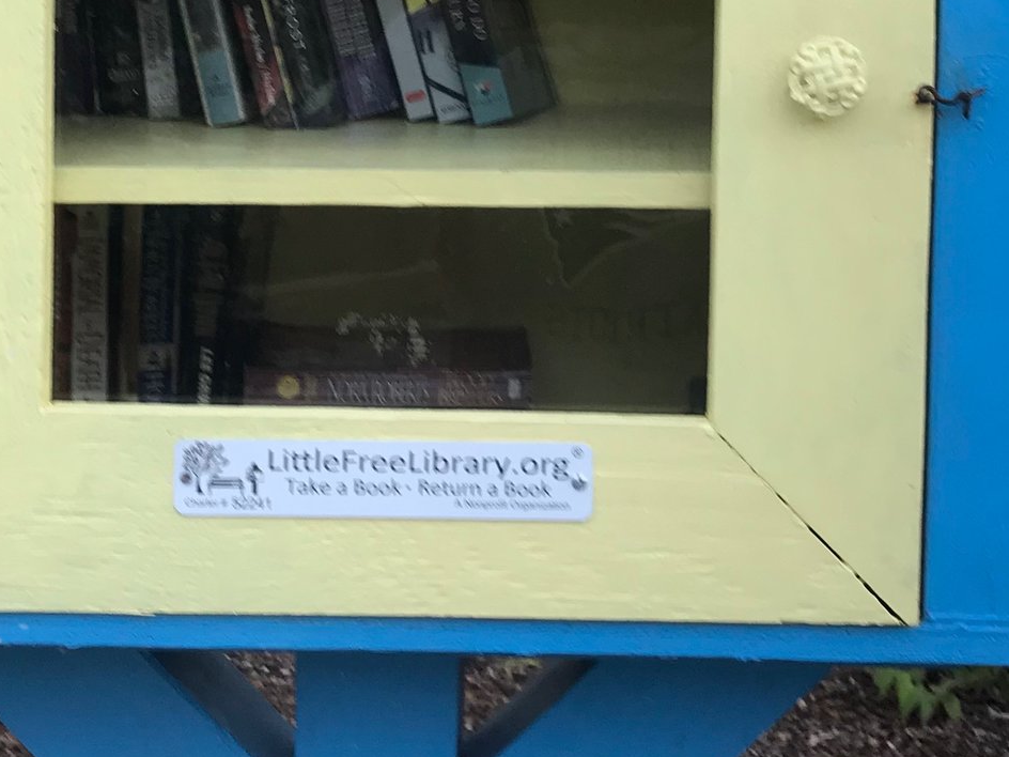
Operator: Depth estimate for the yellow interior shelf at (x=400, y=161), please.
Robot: 99.0 centimeters or so.
